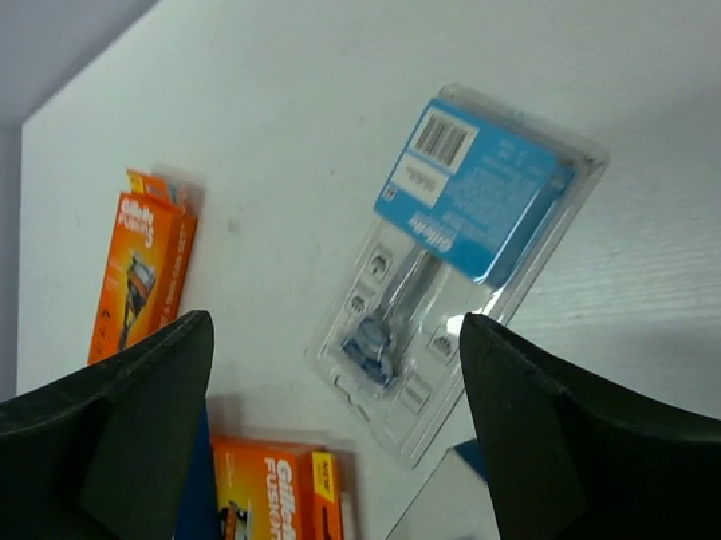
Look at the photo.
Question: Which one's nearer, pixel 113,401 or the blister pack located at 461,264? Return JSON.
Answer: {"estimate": "pixel 113,401"}

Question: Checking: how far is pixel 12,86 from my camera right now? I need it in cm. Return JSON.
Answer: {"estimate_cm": 65.9}

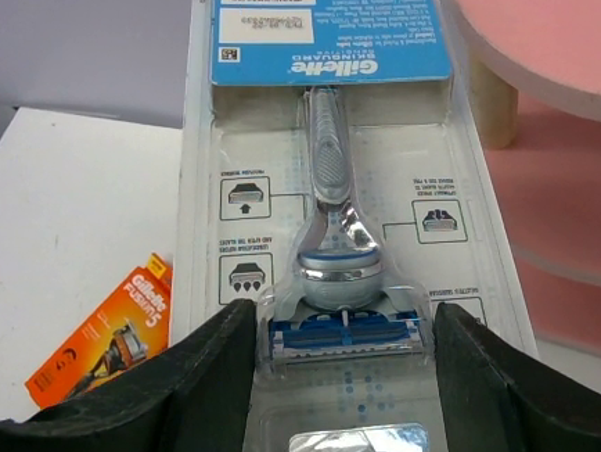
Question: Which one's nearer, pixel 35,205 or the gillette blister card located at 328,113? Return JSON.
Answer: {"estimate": "gillette blister card located at 328,113"}

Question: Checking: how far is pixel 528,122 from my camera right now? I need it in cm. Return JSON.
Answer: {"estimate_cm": 37.7}

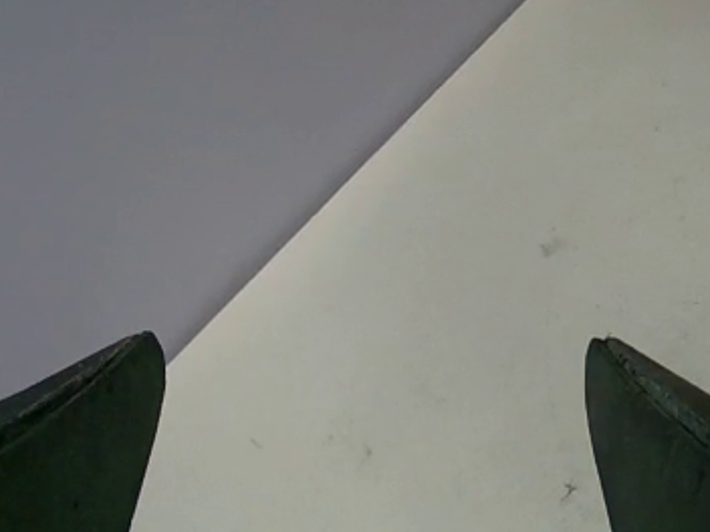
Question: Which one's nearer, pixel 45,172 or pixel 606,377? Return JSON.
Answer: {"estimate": "pixel 606,377"}

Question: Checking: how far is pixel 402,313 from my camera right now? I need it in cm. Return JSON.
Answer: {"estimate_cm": 61.7}

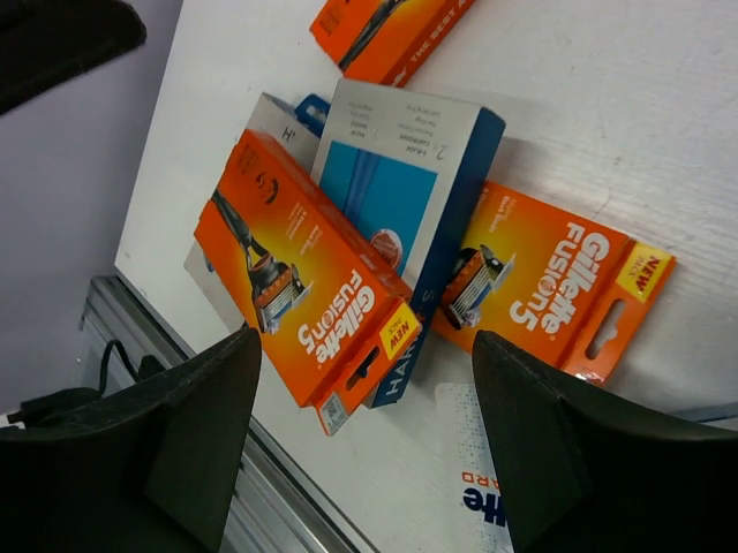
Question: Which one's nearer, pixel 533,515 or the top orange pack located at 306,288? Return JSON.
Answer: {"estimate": "pixel 533,515"}

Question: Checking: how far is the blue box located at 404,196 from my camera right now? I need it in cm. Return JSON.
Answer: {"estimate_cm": 26.7}

